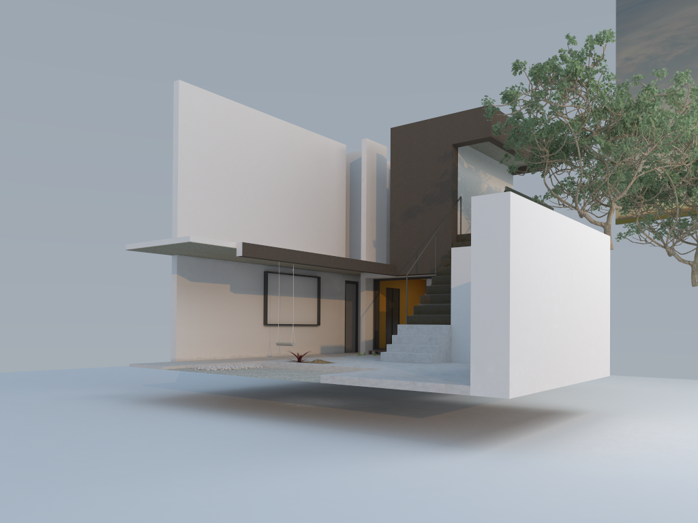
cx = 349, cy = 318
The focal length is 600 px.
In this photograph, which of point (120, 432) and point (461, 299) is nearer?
point (120, 432)

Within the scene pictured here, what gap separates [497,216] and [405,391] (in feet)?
22.9

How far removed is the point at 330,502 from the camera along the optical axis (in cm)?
494

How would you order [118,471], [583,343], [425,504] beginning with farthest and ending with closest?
[583,343] → [118,471] → [425,504]

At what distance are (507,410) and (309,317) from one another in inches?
256

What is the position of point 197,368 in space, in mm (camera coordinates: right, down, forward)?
(-2757, 918, 10941)

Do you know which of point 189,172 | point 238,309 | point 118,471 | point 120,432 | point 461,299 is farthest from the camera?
point 238,309

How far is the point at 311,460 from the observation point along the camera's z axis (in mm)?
6504

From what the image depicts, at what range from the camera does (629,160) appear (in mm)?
12124

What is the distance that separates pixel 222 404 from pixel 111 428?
2761 millimetres

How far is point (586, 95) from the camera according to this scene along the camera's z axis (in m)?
11.3

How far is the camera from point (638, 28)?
23.1 m

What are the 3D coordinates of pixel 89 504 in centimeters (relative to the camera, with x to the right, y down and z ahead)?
(-208, 150, 483)

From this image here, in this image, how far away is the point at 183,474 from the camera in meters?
5.84

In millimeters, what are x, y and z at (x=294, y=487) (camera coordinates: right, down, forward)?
(-485, 1518, 5382)

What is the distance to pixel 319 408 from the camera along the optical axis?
10.6 metres

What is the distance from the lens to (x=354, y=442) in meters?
7.47

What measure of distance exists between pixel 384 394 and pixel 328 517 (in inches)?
324

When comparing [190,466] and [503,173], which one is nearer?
[190,466]

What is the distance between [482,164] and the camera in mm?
15526

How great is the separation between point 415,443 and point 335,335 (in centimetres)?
907

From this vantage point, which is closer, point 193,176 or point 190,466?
point 190,466

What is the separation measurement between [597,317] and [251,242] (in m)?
7.81
